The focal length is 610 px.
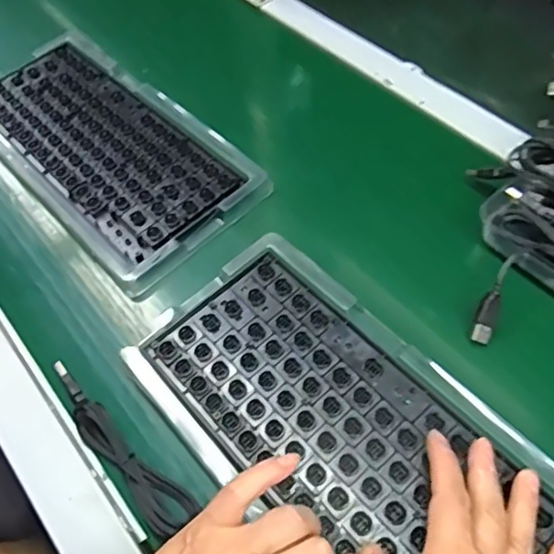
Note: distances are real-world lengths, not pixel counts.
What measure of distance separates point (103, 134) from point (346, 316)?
0.986 ft

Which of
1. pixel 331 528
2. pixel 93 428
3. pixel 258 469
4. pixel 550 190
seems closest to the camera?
pixel 258 469

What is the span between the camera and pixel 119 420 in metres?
0.418

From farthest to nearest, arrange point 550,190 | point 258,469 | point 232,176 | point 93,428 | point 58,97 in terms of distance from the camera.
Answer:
1. point 58,97
2. point 232,176
3. point 550,190
4. point 93,428
5. point 258,469

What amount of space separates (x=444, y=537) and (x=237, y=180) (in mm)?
324

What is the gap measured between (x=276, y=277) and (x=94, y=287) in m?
0.150

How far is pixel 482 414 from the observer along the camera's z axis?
0.397 m

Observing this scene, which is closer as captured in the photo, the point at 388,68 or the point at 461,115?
the point at 461,115

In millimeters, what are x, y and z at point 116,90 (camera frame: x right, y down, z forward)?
(-164, -191, 611)

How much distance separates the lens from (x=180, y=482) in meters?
0.400

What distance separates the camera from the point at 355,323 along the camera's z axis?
444mm

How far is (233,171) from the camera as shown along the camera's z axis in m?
0.535

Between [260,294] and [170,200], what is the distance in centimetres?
12.8

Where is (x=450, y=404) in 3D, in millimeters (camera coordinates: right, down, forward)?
(112, 82, 406)

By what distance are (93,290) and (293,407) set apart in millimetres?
193

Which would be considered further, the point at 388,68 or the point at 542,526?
the point at 388,68

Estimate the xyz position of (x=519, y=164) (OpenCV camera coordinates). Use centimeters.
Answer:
(18.8, -8.8, 48.1)

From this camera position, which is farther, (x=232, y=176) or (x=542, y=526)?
(x=232, y=176)

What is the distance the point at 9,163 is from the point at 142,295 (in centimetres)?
20.1

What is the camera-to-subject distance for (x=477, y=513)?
0.333 metres

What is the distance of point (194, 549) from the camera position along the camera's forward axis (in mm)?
318

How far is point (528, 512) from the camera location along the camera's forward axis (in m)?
0.353

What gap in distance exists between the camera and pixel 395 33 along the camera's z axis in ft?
2.111
